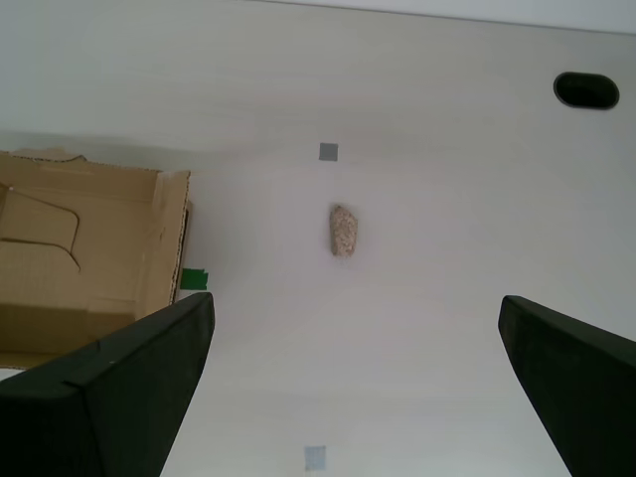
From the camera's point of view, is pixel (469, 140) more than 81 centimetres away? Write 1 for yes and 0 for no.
0
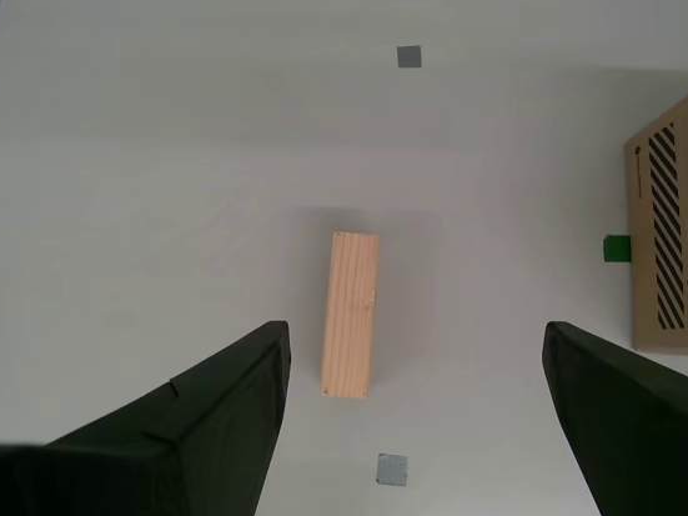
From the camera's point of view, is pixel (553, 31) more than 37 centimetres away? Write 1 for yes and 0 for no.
1
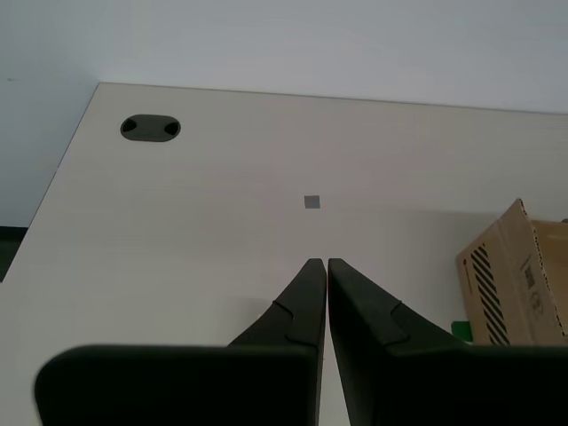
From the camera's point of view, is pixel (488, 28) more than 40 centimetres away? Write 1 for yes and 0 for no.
1
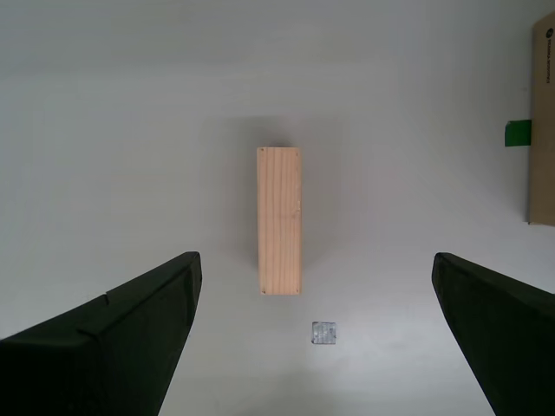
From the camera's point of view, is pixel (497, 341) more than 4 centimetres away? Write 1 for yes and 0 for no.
1
